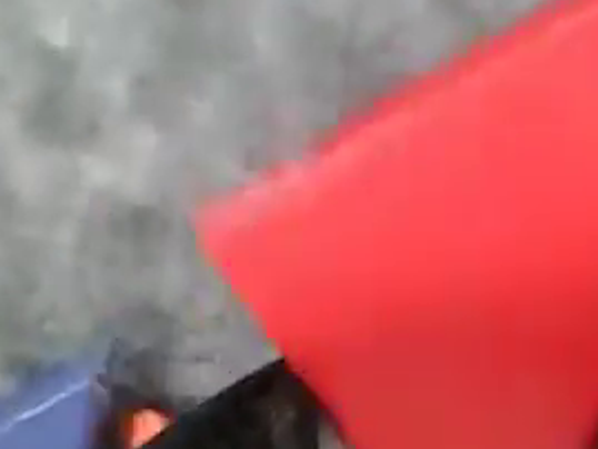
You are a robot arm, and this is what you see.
Pixel (67, 305) sits 4.6 inches from the camera.
The camera sees pixel (18, 198) at a depth of 4.4 inches.
The depth of the red triangle at (519, 256) is 4.0 inches.
Pixel (587, 47) lies at roughly 3.6 inches from the camera.
